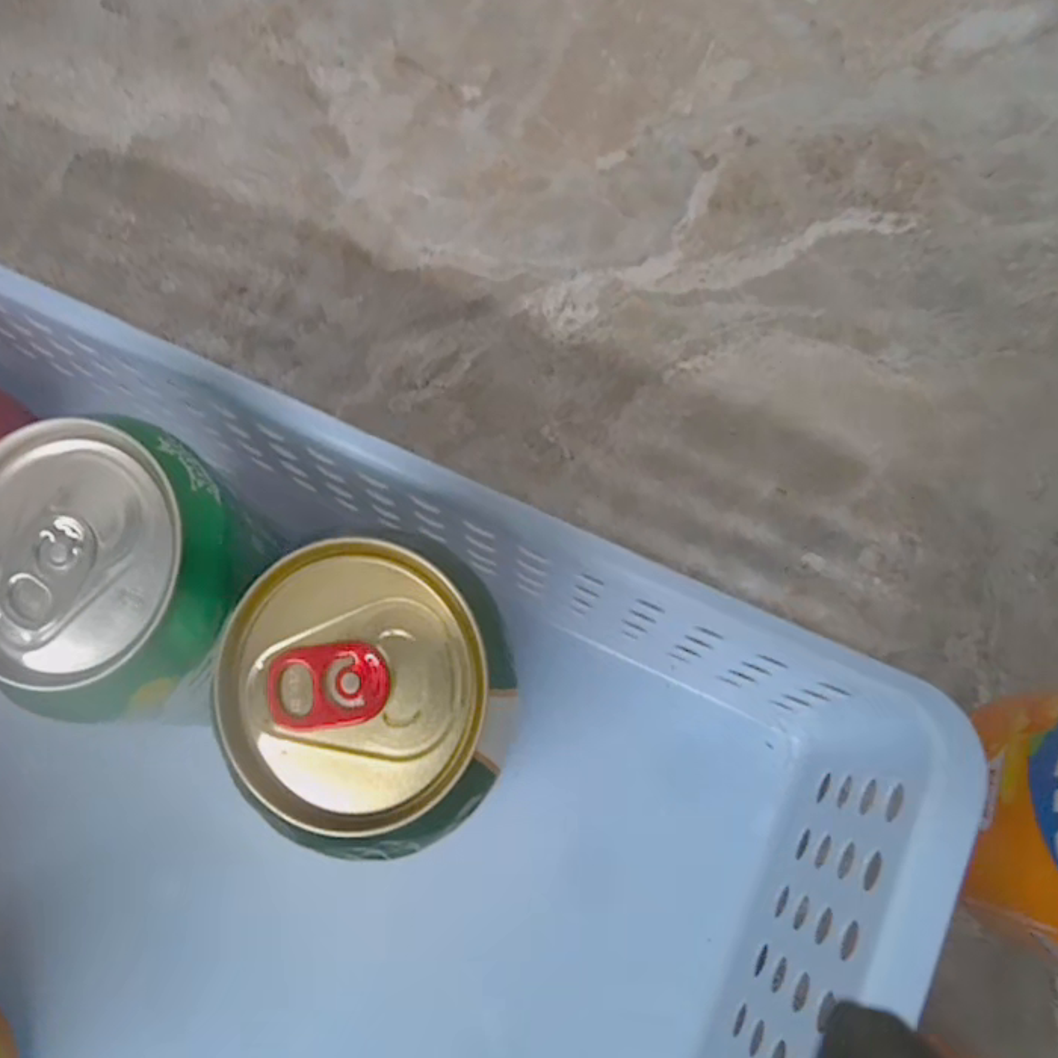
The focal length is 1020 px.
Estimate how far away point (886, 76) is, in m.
0.338
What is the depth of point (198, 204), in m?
0.366
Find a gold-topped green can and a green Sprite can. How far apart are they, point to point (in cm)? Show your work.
Gold-topped green can: at (368, 665), depth ≈ 20.4 cm
Green Sprite can: at (106, 552), depth ≈ 21.8 cm
Offset across the image ≈ 6.0 cm
Depth offset = 21.8 - 20.4 = 1.4 cm
Total distance = sqrt(offset across the image^2 + depth offset^2) = sqrt(6.0^2 + 1.4^2) = 6.2 cm
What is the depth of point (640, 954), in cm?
28.6
